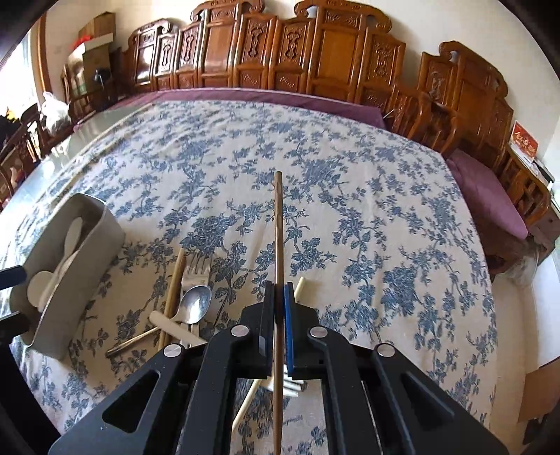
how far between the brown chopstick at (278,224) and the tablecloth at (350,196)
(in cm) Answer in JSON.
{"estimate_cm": 18.4}

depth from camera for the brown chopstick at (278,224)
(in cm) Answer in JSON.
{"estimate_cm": 15.1}

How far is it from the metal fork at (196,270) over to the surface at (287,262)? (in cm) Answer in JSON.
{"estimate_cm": 9.6}

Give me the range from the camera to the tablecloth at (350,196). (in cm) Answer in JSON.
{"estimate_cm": 29.5}

